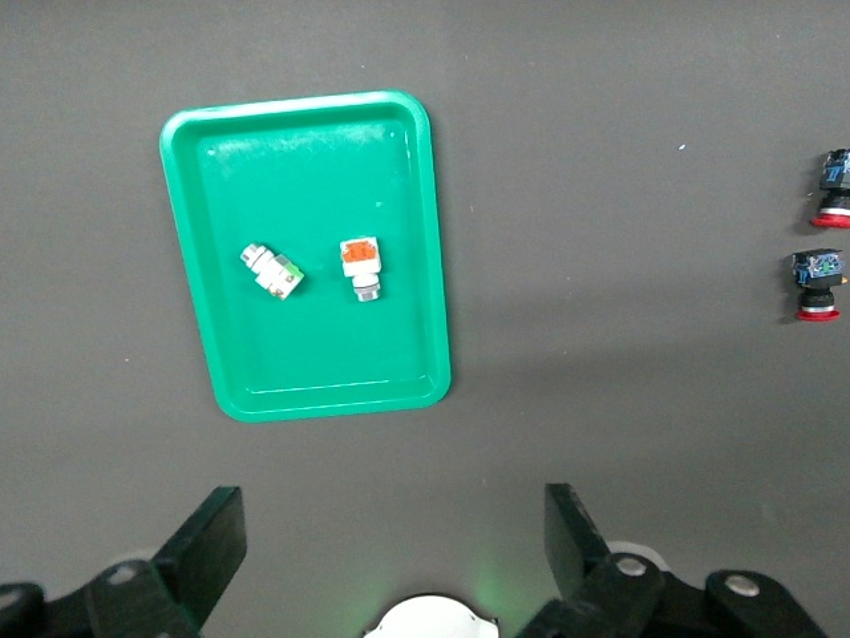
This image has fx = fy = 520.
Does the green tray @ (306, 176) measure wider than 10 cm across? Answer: yes
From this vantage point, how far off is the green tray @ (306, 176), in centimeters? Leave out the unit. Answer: 53.3
